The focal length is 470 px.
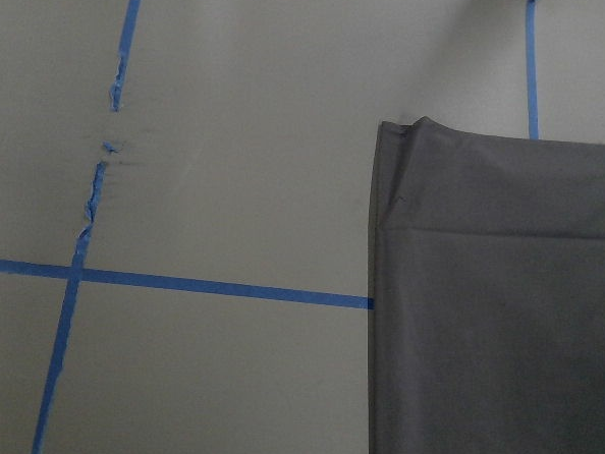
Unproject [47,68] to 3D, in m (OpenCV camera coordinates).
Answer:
(-0.223, -0.138, 0.418)

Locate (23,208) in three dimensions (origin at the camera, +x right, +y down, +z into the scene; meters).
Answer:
(-0.225, -0.015, 0.385)

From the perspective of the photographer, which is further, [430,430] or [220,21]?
[220,21]

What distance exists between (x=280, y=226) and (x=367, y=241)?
0.254 ft

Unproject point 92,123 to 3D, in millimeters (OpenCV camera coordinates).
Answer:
(-181, -89, 411)

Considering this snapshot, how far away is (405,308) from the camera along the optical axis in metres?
0.404

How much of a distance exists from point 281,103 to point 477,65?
0.676ft

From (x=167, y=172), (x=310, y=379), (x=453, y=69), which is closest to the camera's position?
(x=310, y=379)

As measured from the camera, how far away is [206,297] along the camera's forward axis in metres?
0.387

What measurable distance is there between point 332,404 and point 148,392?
0.144 metres

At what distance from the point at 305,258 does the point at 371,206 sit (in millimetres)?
78

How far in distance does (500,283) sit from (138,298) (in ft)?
1.022

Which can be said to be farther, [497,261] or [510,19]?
[510,19]

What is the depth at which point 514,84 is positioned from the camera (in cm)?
47.9

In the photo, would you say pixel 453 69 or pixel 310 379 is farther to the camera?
pixel 453 69

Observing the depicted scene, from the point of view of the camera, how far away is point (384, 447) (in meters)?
0.375

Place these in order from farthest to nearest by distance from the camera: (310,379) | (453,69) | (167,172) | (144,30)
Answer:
(453,69) > (144,30) > (167,172) > (310,379)

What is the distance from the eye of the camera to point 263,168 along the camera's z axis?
42.1 centimetres

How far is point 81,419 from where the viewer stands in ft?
1.157

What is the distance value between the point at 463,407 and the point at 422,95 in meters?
0.289

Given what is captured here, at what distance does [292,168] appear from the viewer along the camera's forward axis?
16.72 inches

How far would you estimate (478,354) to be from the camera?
403 millimetres

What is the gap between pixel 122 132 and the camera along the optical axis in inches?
16.22
